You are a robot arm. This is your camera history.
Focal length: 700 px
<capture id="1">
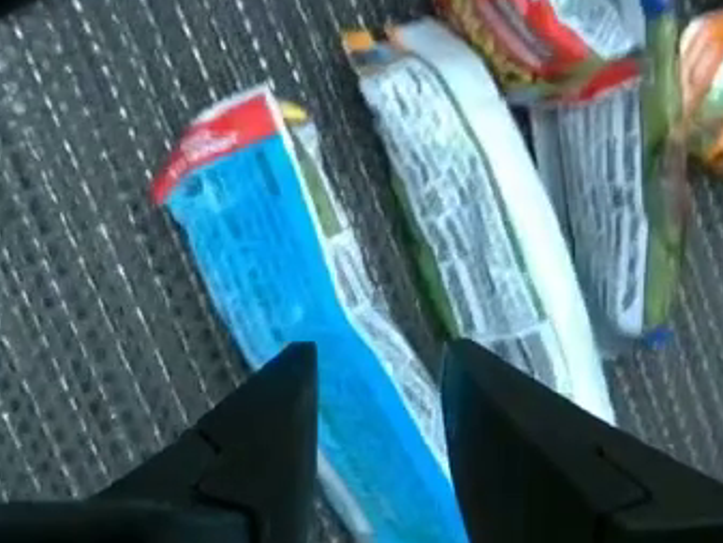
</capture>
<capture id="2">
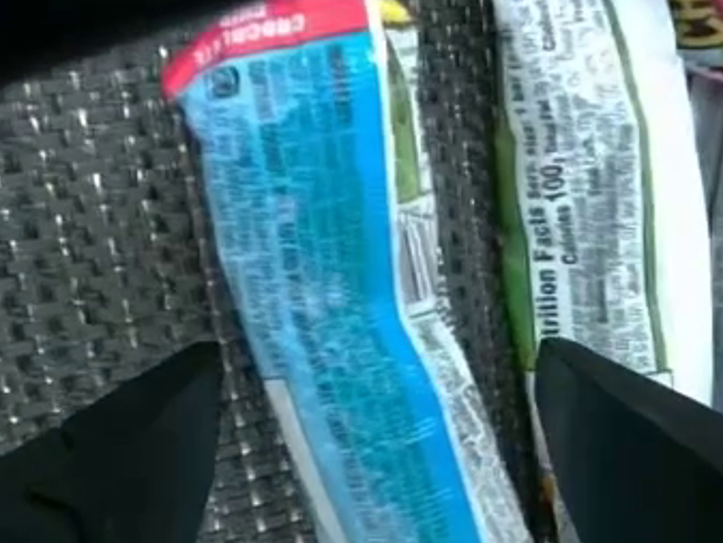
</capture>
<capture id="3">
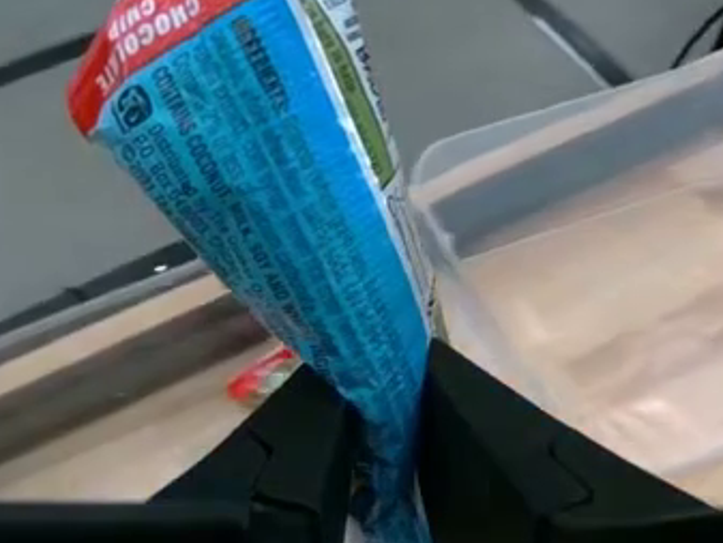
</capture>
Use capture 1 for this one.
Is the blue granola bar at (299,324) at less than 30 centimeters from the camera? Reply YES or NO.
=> YES.
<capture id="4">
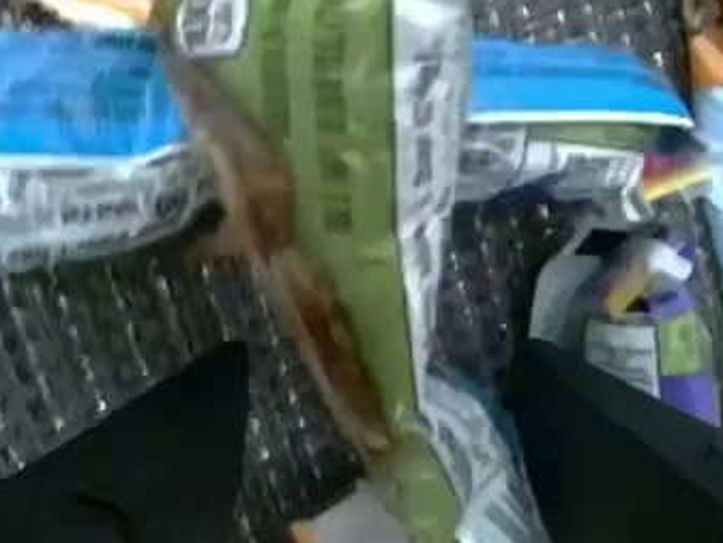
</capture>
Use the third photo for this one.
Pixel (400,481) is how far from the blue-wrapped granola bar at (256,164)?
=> Estimated: 4.6 centimeters.
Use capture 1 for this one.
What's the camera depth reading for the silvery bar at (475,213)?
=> Somewhere near 16.5 centimeters.
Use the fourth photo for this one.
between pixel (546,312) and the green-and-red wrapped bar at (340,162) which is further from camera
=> It would be pixel (546,312).
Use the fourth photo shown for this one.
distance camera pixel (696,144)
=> Estimated at 10.9 centimeters.
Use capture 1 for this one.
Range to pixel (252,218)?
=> It's about 15.0 centimeters away.
